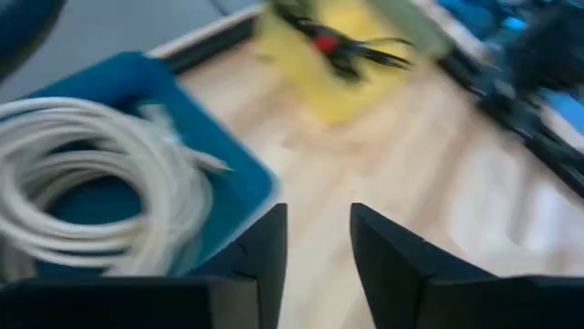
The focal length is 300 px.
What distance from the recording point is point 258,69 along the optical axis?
0.393m

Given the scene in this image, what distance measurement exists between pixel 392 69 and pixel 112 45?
0.403m

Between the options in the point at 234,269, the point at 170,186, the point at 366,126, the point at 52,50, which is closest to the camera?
the point at 234,269

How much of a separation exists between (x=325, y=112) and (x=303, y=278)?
0.208 meters

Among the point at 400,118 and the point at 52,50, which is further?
the point at 400,118

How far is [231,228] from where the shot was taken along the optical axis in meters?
0.294

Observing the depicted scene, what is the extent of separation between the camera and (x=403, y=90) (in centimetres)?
48.5

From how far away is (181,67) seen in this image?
1.120 ft

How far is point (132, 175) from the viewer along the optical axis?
0.241 meters

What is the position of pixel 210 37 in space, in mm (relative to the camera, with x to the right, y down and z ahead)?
(-104, -161, 364)

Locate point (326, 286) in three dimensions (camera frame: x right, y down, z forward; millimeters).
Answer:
(33, 123, 306)

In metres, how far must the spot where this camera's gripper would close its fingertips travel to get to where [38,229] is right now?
0.182

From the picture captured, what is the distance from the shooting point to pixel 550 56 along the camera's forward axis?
0.449 meters

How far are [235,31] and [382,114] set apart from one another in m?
0.238

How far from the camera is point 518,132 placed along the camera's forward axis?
527 mm

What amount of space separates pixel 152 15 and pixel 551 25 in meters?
0.580

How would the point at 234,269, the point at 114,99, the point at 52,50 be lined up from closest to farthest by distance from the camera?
the point at 234,269 → the point at 114,99 → the point at 52,50

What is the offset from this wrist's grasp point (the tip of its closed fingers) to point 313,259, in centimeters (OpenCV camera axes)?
(1.0, 7.8, 20.4)

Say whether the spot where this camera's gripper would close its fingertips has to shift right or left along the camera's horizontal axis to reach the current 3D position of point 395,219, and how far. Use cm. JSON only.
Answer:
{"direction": "right", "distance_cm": 11.8}

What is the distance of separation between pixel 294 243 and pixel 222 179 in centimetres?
10.2

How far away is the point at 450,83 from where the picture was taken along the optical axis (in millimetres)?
542

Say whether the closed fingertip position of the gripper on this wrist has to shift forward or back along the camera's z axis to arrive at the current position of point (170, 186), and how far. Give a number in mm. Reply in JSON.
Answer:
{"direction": "forward", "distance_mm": 106}

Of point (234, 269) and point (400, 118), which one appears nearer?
point (234, 269)

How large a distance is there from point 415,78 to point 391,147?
17.1cm

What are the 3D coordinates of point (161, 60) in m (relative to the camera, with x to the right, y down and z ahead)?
(-0.146, -0.118, 0.326)

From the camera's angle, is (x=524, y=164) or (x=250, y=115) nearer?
(x=250, y=115)

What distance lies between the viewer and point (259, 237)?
76 millimetres
